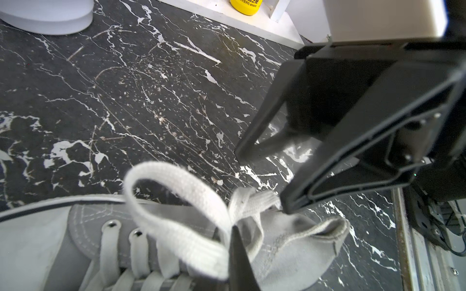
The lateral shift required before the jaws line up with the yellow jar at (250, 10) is 0.049 m right.
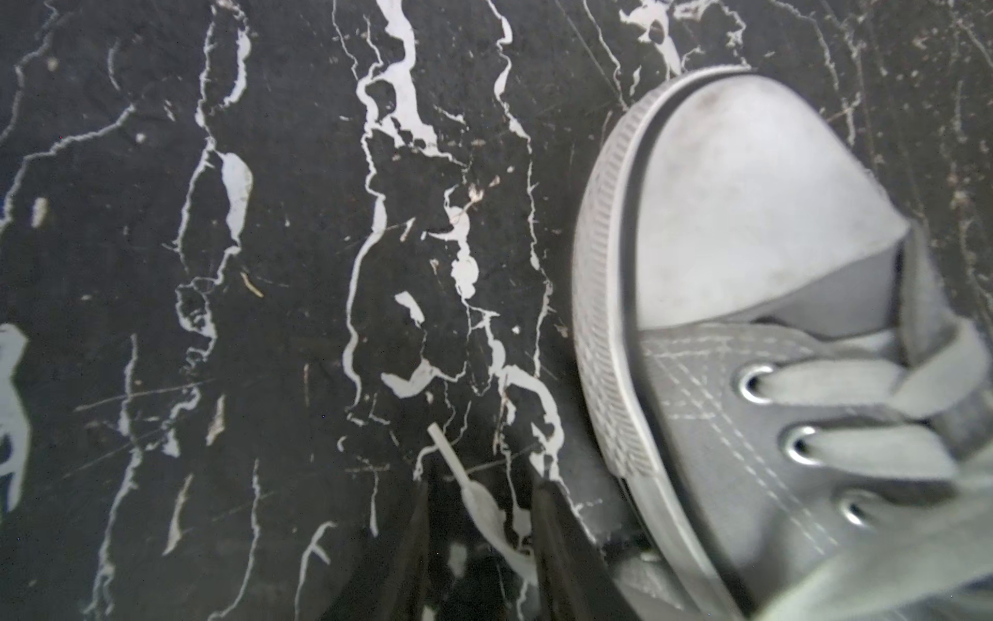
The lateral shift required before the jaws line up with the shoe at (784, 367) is 0.062 m right.
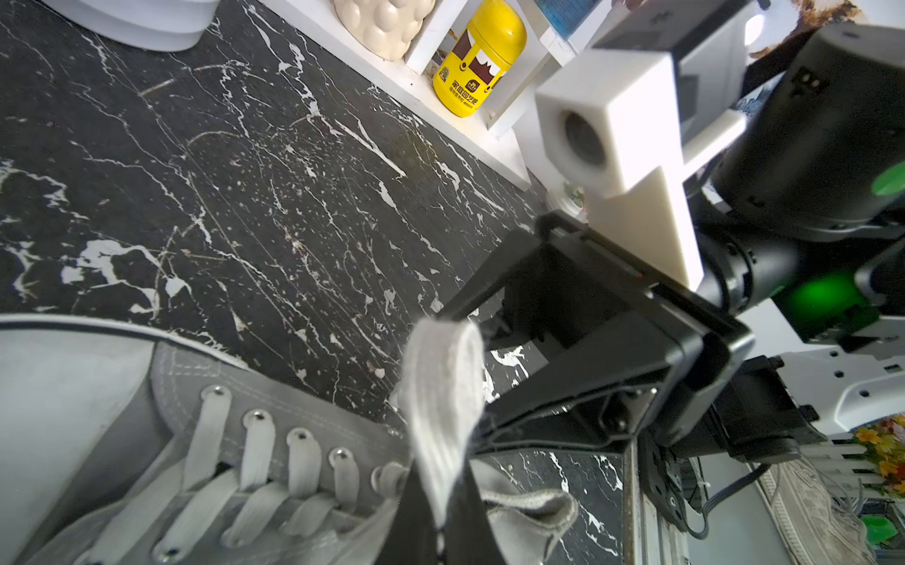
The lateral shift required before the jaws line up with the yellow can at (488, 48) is 0.054 m right.
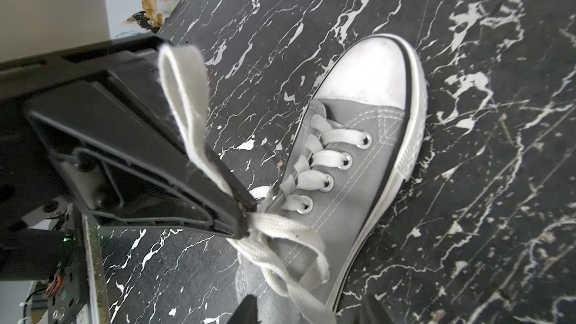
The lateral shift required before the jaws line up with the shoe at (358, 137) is 0.022 m right.
